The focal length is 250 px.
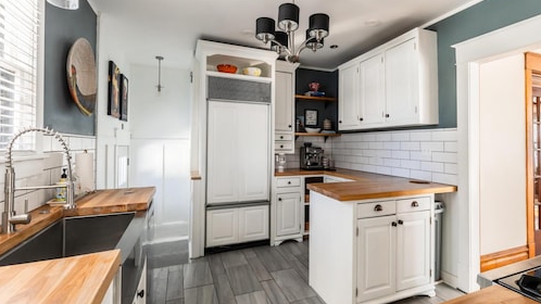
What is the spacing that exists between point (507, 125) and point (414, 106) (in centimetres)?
90

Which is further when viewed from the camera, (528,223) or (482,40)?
(528,223)

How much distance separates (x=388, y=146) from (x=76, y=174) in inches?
122

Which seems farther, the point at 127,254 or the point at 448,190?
the point at 448,190

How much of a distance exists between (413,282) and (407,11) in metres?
2.36

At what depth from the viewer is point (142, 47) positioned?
3173 millimetres

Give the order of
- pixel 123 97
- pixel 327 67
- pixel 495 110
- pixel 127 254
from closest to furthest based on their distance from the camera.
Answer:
pixel 127 254 → pixel 495 110 → pixel 123 97 → pixel 327 67

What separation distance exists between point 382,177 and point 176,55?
308cm

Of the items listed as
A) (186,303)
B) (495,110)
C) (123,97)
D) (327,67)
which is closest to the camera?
(186,303)

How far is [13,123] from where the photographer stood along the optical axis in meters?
1.27

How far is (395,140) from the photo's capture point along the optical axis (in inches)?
118

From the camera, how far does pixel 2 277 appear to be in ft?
2.13

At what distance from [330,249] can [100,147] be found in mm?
2341

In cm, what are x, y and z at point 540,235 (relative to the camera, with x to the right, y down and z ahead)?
(289, 89, 278)

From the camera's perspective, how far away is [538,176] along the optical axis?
9.25 feet

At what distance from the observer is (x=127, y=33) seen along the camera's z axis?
282 cm

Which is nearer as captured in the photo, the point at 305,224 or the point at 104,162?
the point at 104,162

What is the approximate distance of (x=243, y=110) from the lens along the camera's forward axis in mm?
3025

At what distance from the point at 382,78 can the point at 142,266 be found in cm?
281

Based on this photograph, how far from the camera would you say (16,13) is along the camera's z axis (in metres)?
1.24

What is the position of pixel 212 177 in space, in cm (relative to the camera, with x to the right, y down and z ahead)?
(-67, 30, 289)

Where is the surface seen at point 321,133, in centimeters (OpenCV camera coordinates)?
(75, -28, 380)

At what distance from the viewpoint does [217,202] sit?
2.92m
